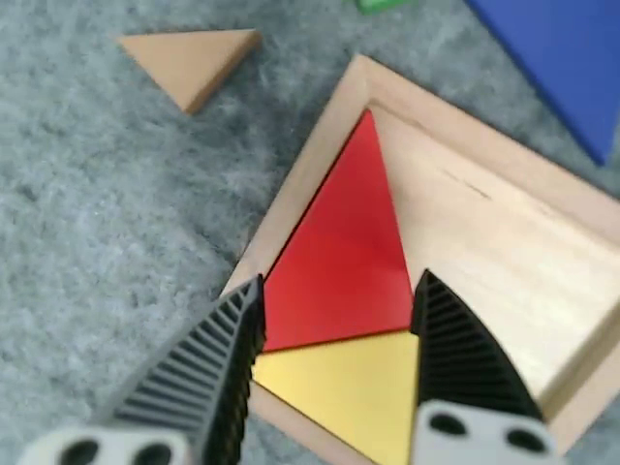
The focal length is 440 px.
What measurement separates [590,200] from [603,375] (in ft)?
0.190

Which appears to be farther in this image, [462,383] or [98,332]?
[98,332]

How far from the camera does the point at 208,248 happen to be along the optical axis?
169 mm

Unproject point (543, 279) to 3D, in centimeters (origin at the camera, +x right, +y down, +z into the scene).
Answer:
(8.2, 1.7, 15.0)

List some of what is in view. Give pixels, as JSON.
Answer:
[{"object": "red triangle", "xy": [349, 243]}, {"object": "tray", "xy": [295, 178]}, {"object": "tan triangle", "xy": [189, 58]}, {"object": "yellow triangle", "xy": [358, 383]}]

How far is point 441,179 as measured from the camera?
0.478 ft

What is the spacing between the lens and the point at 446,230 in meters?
0.150

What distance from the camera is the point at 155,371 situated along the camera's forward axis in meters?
0.090

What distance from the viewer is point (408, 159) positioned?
0.477 feet

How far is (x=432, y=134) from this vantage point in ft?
0.466

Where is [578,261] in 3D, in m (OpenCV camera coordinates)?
(0.092, 0.011, 0.147)

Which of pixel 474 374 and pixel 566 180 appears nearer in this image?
pixel 474 374

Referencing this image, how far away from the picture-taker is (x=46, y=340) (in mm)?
190

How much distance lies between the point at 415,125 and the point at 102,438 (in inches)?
4.69

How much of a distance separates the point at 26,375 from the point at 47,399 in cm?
1.4

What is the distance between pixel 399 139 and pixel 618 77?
0.207 feet

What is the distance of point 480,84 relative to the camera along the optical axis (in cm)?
14.4
